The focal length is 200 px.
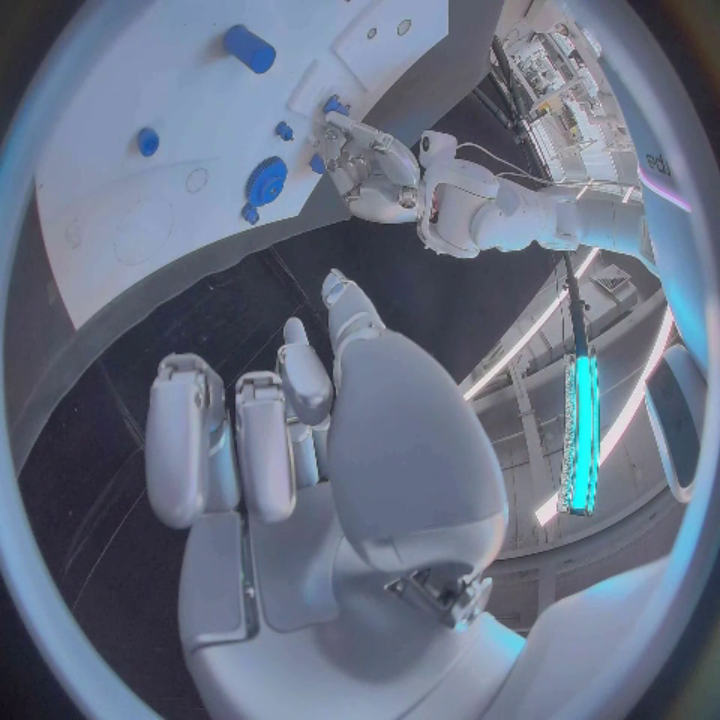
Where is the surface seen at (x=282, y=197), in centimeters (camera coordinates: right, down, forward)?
(-11.7, -21.6, 28.2)

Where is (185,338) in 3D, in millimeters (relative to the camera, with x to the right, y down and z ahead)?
(-588, -62, 561)

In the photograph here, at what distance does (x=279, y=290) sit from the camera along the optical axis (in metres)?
0.825

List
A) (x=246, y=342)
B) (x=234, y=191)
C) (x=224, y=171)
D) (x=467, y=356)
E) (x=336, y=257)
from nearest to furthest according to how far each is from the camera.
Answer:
1. (x=224, y=171)
2. (x=234, y=191)
3. (x=246, y=342)
4. (x=336, y=257)
5. (x=467, y=356)

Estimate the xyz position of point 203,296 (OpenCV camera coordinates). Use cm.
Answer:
(-53.6, -18.3, 59.2)

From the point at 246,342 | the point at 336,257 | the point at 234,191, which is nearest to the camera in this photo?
the point at 234,191

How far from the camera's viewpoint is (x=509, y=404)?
241.1 centimetres

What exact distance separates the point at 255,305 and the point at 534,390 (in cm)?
344.9

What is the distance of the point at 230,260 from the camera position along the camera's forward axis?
0.295 m

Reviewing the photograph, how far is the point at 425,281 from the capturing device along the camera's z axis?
1.052m

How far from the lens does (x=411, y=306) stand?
3.623ft

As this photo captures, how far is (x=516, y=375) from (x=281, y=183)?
10.277 feet

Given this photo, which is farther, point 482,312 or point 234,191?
point 482,312

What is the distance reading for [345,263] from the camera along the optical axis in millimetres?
990

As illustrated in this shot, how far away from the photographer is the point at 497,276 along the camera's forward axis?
1027mm

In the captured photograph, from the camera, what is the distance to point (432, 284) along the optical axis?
1.056 m

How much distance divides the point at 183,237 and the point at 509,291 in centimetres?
152.1

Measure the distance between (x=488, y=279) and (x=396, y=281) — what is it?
0.587 metres

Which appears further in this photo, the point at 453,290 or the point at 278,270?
the point at 453,290

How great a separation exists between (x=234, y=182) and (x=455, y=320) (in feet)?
3.992

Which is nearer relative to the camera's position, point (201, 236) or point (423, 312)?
point (201, 236)

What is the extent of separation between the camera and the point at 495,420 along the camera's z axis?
2458 mm

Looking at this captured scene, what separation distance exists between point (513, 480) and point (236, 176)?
3338mm
